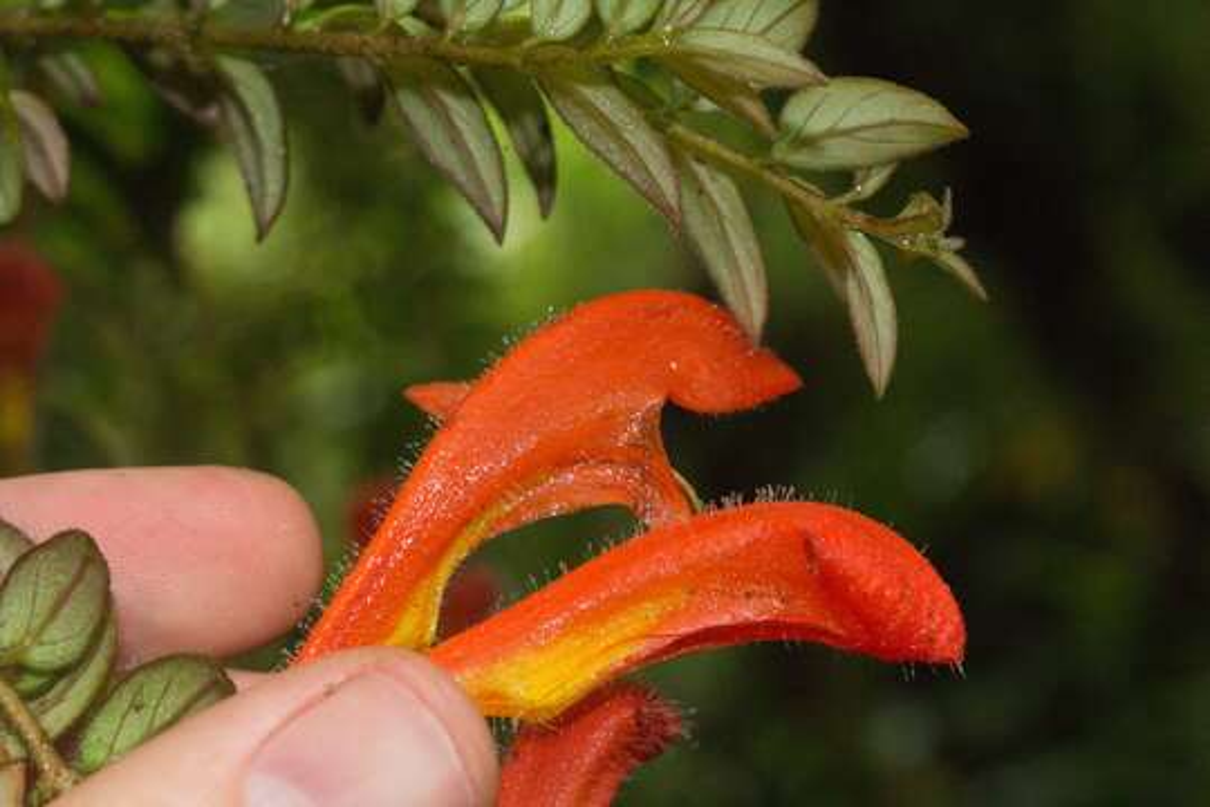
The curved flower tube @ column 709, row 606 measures 0.4 inches across.
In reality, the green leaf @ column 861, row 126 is 0.3 inches wide.
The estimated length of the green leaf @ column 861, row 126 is 0.6 inches.
